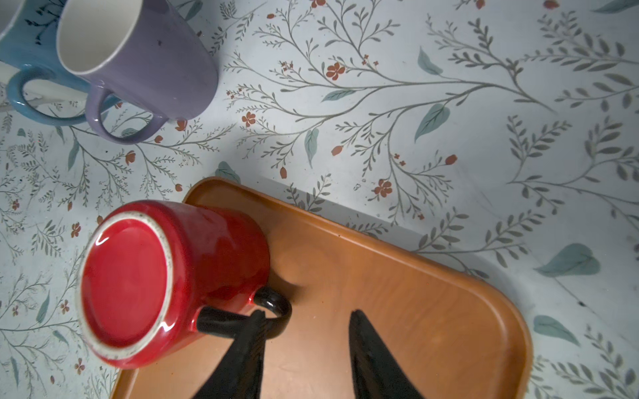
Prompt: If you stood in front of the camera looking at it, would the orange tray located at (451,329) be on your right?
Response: No

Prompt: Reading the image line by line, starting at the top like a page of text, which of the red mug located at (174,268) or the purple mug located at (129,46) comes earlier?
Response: The purple mug

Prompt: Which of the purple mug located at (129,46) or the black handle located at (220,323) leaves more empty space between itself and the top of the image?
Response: The black handle

